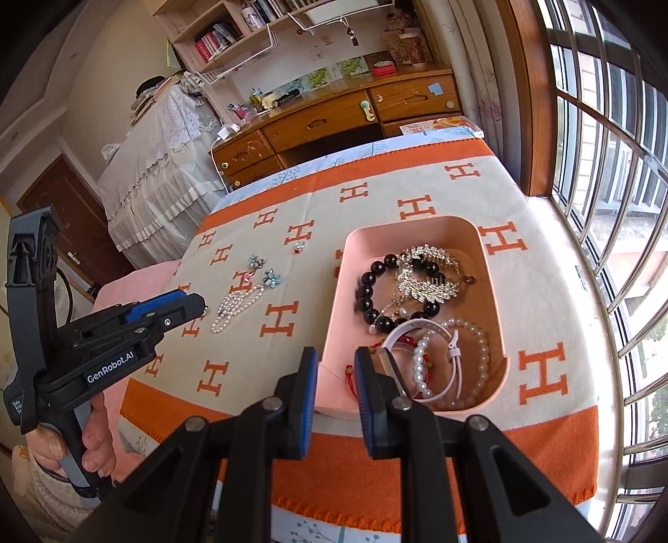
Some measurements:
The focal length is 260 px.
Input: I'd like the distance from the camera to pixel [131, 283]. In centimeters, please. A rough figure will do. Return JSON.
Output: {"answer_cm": 100}
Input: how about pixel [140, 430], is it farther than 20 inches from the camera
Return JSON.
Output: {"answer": false}
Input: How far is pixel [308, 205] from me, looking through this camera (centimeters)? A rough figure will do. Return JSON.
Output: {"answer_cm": 42}
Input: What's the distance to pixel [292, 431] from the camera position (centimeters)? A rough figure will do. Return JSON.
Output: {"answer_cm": 7}
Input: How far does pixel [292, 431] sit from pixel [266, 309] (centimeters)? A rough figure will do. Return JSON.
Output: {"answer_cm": 25}
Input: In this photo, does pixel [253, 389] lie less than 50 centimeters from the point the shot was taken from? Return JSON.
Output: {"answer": true}
